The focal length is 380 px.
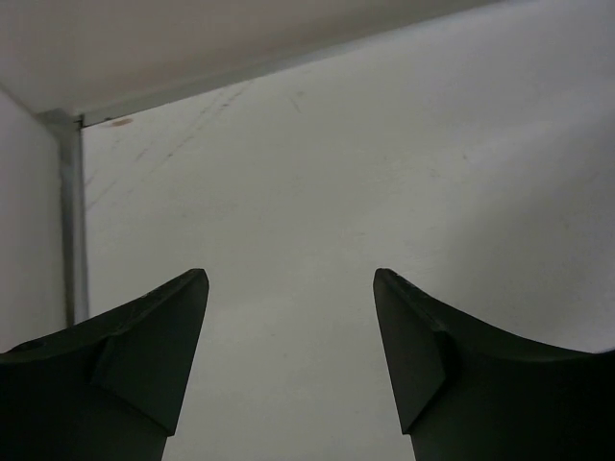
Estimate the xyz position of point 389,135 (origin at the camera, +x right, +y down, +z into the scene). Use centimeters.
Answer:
(10.9, -12.2, 45.6)

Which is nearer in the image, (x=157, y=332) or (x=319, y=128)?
(x=157, y=332)

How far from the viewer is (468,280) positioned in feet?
1.27

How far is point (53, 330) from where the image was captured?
1.497 ft

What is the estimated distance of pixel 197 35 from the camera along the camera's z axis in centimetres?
46.9

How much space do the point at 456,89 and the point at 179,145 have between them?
36.1 cm

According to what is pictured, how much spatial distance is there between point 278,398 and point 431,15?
524 millimetres

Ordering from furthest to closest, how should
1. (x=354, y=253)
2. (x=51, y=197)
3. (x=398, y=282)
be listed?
(x=51, y=197) > (x=354, y=253) > (x=398, y=282)

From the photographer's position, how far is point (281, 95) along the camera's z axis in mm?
495

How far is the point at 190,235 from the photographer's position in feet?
1.45

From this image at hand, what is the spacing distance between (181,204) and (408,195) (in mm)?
271

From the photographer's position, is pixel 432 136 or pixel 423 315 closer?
pixel 423 315

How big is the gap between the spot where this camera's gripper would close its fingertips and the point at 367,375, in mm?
259

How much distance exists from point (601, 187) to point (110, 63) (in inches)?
23.73

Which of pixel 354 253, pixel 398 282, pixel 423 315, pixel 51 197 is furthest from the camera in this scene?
pixel 51 197

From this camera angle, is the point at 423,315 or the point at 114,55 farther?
the point at 114,55

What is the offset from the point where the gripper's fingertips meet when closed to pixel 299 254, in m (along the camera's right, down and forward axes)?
(0.004, 0.004, 0.269)

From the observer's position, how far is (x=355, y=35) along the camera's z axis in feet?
1.68

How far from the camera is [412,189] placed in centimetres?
42.9

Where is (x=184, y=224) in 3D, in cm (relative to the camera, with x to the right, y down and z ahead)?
(-13.8, -1.4, 44.7)

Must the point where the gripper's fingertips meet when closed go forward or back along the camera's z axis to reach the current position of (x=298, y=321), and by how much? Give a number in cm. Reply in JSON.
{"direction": "forward", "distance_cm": 24.3}

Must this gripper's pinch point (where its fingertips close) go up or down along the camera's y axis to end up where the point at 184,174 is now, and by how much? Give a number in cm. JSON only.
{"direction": "up", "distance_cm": 9.4}

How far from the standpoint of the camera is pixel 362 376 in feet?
1.21

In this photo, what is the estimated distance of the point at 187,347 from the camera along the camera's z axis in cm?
12.6

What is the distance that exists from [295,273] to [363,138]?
0.19m

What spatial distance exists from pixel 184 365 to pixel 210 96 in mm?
458

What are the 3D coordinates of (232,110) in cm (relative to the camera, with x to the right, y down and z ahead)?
(-9.0, -16.6, 49.5)
